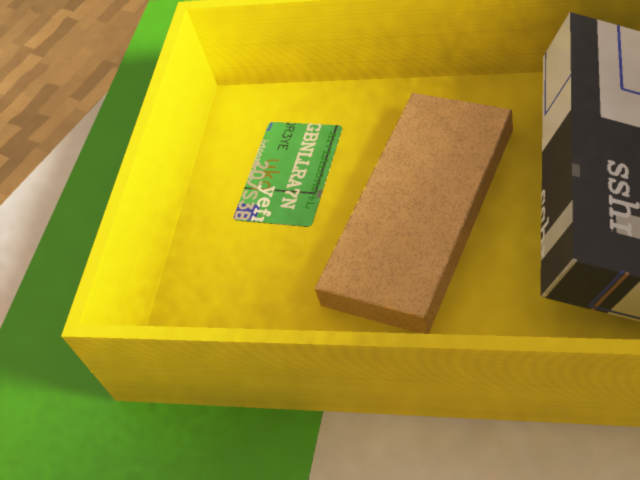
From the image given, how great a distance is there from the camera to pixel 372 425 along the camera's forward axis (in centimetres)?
49.1

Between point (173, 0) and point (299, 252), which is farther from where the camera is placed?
point (173, 0)

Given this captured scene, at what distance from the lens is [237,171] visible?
61.5cm

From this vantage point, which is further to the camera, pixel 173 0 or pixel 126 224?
pixel 173 0

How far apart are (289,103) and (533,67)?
0.553ft

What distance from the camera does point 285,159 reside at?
2.008 ft

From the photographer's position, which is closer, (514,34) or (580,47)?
(580,47)

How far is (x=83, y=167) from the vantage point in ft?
2.14

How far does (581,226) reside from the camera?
0.45 meters

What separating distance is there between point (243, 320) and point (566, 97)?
0.738 feet

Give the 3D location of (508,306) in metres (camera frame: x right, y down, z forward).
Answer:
(0.106, 0.037, 0.513)

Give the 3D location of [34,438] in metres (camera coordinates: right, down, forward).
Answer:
(-0.165, 0.115, 0.528)

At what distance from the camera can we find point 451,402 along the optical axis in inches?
18.46

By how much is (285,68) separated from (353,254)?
179 mm

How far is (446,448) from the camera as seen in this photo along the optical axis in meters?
0.47

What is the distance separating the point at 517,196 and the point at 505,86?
0.10 metres

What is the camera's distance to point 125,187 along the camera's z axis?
0.53m

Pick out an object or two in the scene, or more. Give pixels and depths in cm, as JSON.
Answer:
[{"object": "box", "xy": [416, 213], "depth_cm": 53.8}]
